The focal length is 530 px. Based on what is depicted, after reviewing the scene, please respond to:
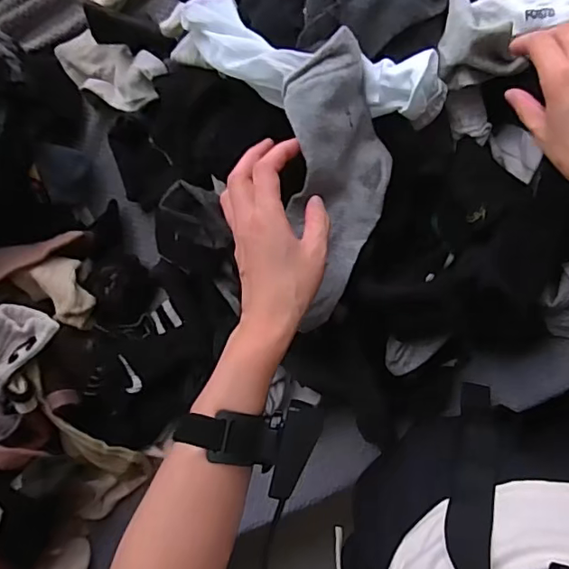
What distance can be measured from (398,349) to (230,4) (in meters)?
0.357

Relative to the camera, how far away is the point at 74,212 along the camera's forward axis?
27.04 inches

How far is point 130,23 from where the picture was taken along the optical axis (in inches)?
23.85

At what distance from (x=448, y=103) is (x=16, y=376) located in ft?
1.722

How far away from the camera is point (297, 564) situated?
72.5cm

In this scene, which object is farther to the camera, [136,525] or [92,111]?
[92,111]

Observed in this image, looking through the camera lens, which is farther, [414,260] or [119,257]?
[119,257]

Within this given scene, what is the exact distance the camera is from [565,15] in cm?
42.5

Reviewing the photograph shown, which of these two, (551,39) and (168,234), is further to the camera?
(168,234)

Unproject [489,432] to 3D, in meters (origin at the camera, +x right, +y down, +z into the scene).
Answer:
(0.188, 0.135, 0.456)

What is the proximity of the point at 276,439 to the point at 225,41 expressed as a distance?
1.089 feet

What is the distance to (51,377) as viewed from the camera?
631mm

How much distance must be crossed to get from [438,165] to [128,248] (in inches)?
15.22

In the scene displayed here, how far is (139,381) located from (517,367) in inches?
17.16

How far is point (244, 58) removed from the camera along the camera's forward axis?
1.519 ft

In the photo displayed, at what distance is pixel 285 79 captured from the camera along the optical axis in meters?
0.437

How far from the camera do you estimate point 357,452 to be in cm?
64.5

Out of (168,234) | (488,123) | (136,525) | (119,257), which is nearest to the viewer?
(136,525)

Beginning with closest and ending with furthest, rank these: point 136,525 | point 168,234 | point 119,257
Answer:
point 136,525 < point 168,234 < point 119,257

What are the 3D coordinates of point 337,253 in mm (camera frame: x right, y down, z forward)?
(51, -27, 482)

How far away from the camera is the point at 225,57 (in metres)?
0.477

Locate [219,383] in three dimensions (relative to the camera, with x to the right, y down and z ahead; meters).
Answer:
(-0.043, 0.072, 0.393)

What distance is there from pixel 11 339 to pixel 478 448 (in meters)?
0.496
